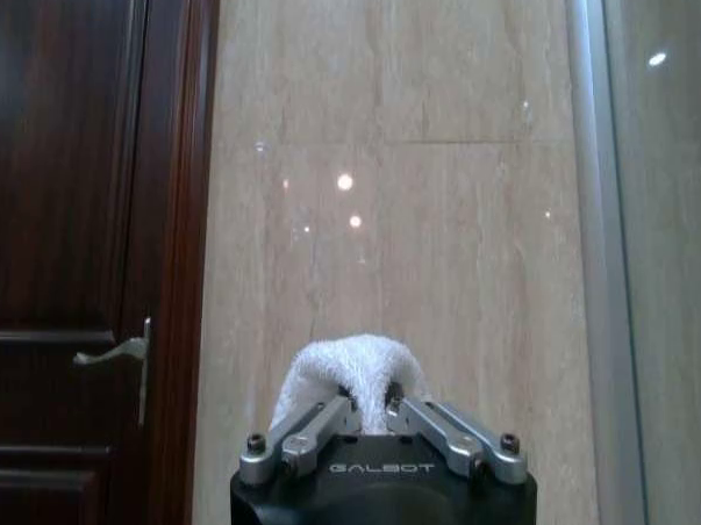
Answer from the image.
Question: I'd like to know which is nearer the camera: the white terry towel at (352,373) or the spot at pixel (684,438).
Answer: The white terry towel at (352,373)

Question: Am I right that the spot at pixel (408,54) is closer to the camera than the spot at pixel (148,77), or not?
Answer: Yes

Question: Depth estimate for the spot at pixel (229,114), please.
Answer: About 54.8 cm

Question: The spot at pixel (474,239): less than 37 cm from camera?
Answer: No

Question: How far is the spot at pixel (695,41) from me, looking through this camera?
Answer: About 48.2 cm

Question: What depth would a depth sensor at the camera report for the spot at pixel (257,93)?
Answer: About 55.0 cm

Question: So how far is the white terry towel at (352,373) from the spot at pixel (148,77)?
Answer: About 67.8 cm

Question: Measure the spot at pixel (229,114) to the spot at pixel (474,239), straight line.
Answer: About 37.0 cm

